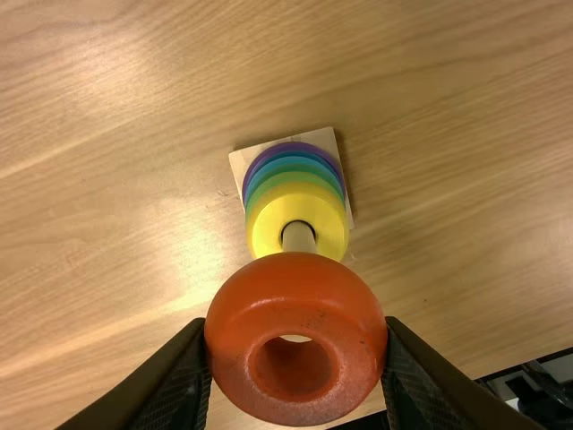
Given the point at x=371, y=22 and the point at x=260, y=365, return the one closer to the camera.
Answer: the point at x=260, y=365
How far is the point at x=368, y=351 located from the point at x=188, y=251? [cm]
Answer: about 25.5 centimetres
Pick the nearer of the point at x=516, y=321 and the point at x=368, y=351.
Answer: the point at x=368, y=351
